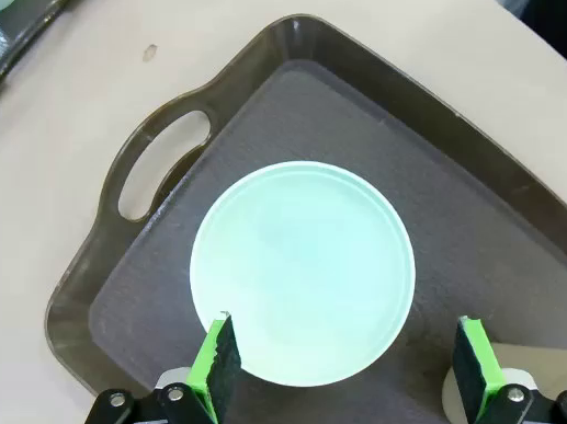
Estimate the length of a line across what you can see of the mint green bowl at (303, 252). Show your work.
Real size ≈ 11.1 cm
Edges: (227, 191), (380, 353)
Size in the image = √((380 - 227)² + (353 - 191)²) = 223 px
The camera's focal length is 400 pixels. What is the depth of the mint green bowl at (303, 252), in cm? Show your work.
Depth = focal length × real size / size in the image = 400 × 11.1 / 223 = 19.9 cm
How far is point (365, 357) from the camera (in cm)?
18.9
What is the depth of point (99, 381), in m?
0.198
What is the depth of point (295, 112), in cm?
26.2
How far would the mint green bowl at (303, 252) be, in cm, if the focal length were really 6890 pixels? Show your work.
Depth = focal length × real size / size in the image = 6890 × 11.1 / 223 = 343.0 cm
